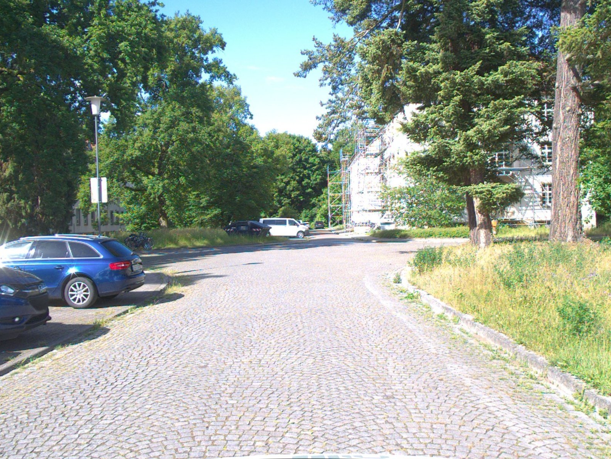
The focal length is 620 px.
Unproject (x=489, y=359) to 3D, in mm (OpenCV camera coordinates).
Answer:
(2191, 1469, 7323)

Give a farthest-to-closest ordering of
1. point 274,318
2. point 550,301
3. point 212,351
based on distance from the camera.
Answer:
point 274,318
point 550,301
point 212,351

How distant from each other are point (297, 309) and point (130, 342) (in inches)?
137

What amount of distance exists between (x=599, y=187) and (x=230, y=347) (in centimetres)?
1496

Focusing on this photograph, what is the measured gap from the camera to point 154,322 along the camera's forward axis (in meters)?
10.9

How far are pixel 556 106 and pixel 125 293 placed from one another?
14562 millimetres

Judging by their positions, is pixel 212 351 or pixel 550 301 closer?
pixel 212 351

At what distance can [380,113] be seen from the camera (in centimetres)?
2153

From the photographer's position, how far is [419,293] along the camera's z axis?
13313 mm

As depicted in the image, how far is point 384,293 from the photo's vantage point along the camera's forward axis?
13.8m

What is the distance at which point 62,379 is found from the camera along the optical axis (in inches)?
275

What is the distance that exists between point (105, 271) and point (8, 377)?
552 cm

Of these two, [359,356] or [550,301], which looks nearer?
[359,356]

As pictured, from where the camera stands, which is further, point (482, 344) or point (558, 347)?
point (482, 344)

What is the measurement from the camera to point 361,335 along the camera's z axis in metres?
8.51

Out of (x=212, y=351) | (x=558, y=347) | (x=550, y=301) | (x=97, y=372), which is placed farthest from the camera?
(x=550, y=301)

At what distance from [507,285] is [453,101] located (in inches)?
379

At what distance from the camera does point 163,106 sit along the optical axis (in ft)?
197

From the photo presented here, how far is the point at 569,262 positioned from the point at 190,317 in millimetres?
7301

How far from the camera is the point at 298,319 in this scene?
394 inches

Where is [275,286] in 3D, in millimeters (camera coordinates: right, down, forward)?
(-775, 1398, 15939)

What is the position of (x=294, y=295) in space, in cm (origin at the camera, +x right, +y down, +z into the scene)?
(-24, 141, 1399)

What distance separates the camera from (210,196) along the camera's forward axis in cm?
7727
